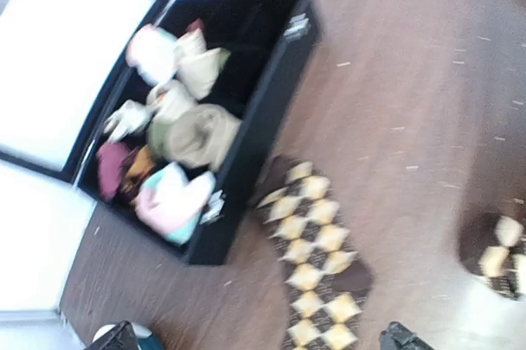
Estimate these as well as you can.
Considering only the image's vertical axis, the way the fabric near (200, 139) lies from the black case near (269, 29) is down.
The sideways direction that takes the gripper away from the black case near (269, 29) is left.
The sideways direction that takes the gripper away from the fabric near (200, 139) is right.
